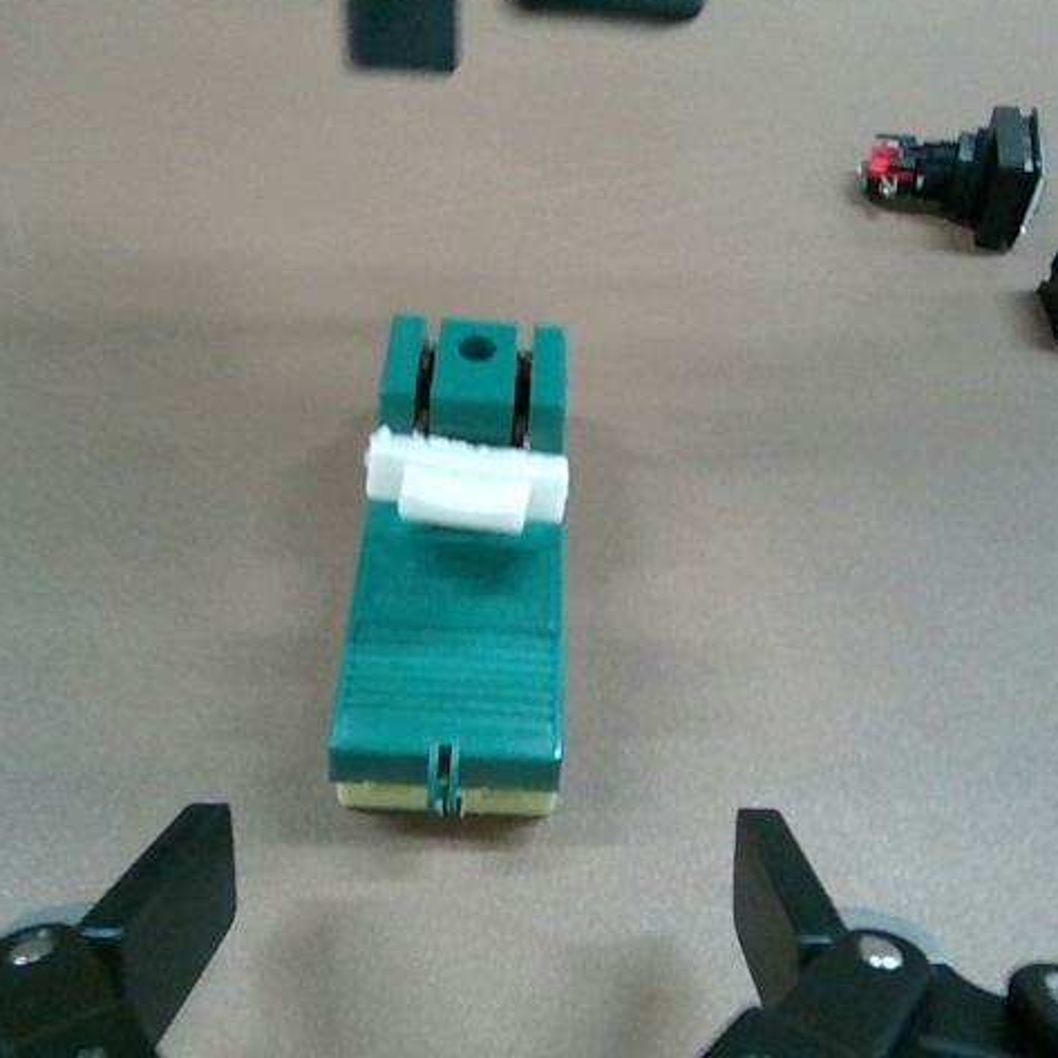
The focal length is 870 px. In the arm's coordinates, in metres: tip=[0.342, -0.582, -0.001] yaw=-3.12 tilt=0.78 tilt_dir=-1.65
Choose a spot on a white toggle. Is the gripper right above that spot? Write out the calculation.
White toggle: pixel (468, 479)
Where the gripper would land: (483, 873)
Error right in the picture ≈ -0.006 m
Error up in the picture ≈ 0.062 m
Picture right, in the arm's axes = (cos(yaw), sin(yaw)) = (cos(-3.12), sin(-3.12)) = (-1.000, -0.022)
Picture up, in the arm's axes = (-sin(yaw), cos(yaw)) = (0.022, -1.000)
Move = error right · picture right + error up · picture up = -0.006 · (-1.000, -0.022) + 0.062 · (0.022, -1.000) = (0.007, -0.062) m
New position = tip + move = (0.342, -0.582) + (0.007, -0.062) = (0.349, -0.644) m
Length of the move = √(0.007² + (-0.062)²) = 0.062 m
Lined up (within 0.02 m)? 0.062 ≥ 0.02, so no
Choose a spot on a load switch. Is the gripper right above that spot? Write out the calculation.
Load switch: pixel (455, 634)
Where the gripper would land: (483, 873)
Error right in the picture ≈ -0.007 m
Error up in the picture ≈ 0.037 m
Picture right, in the arm's axes = (cos(yaw), sin(yaw)) = (cos(-3.12), sin(-3.12)) = (-1.000, -0.022)
Picture up, in the arm's axes = (-sin(yaw), cos(yaw)) = (0.022, -1.000)
Move = error right · picture right + error up · picture up = -0.007 · (-1.000, -0.022) + 0.037 · (0.022, -1.000) = (0.008, -0.037) m
New position = tip + move = (0.342, -0.582) + (0.008, -0.037) = (0.350, -0.619) m
Length of the move = √(0.008² + (-0.037)²) = 0.038 m
Lined up (within 0.02 m)? 0.038 ≥ 0.02, so no
